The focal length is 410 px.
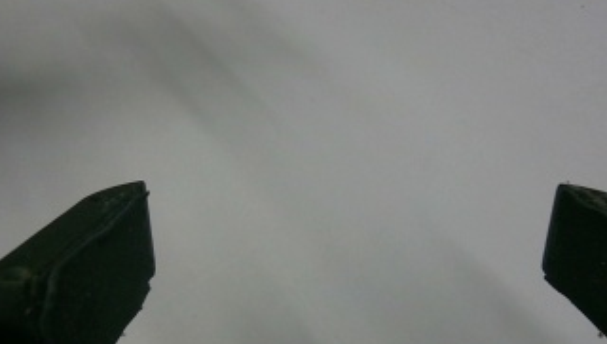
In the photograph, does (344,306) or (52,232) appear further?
(344,306)

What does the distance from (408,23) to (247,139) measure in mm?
168

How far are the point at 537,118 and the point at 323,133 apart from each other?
0.13 metres

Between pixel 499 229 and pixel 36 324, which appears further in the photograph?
pixel 499 229

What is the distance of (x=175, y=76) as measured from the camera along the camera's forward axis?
27.4cm

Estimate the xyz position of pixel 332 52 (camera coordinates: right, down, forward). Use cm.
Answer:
(2.1, -8.5, 29.1)

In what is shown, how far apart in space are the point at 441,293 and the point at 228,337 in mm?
90

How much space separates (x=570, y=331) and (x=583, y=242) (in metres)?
0.12

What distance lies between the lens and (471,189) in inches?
8.28

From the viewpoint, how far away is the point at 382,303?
6.78 inches

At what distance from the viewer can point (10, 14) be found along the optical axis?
327 millimetres

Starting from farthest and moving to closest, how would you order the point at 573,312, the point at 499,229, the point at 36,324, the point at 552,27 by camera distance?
the point at 552,27, the point at 499,229, the point at 573,312, the point at 36,324

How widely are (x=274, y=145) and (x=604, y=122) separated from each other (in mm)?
197

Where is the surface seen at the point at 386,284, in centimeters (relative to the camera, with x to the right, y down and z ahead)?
(3.6, 4.8, 17.8)

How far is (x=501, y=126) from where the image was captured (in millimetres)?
240

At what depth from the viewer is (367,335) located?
0.16 meters

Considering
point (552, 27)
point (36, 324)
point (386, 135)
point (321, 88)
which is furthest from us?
point (552, 27)

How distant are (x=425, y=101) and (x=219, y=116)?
12.8cm

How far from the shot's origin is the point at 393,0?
0.34 meters

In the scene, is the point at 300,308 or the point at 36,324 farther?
the point at 300,308

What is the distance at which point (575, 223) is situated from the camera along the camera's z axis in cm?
7.2

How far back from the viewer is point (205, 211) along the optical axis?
0.668ft

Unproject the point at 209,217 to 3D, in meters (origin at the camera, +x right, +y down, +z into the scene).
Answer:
(-0.046, 0.022, 0.201)
